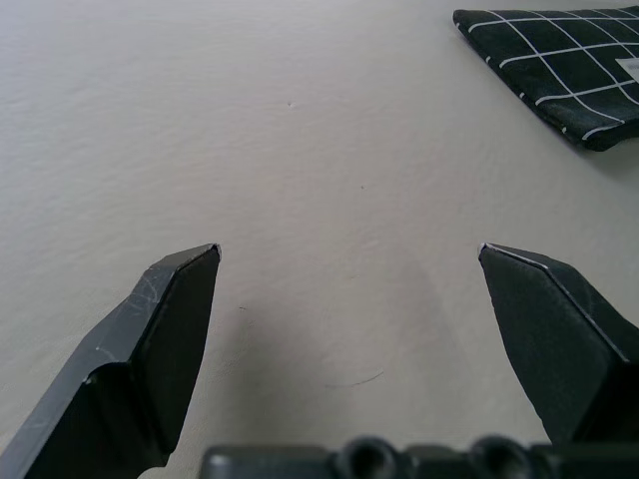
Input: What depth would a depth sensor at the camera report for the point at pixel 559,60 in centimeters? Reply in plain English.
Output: 25.1 centimeters, roughly.
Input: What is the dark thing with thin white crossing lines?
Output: It looks like a piece of fabric, such as a folded cloth or a pot holder.
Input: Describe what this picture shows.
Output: A robot gripper with two dark fingers is held over a plain pale surface, with a dark fabric item with white grid lines in the upper right corner.
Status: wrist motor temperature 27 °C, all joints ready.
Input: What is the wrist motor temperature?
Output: The wrist motor temperature is 27 °C.
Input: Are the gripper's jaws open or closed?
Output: Open, with nothing between them
